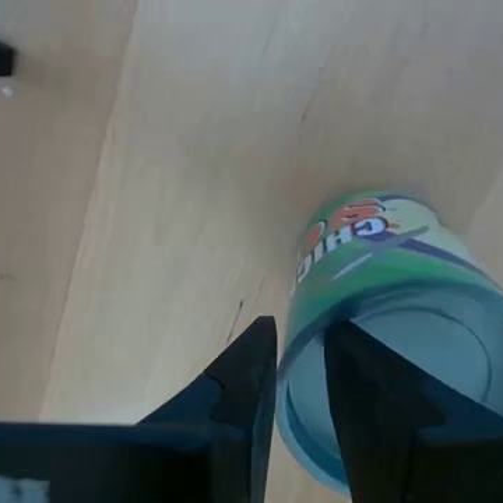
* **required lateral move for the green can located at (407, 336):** Right.
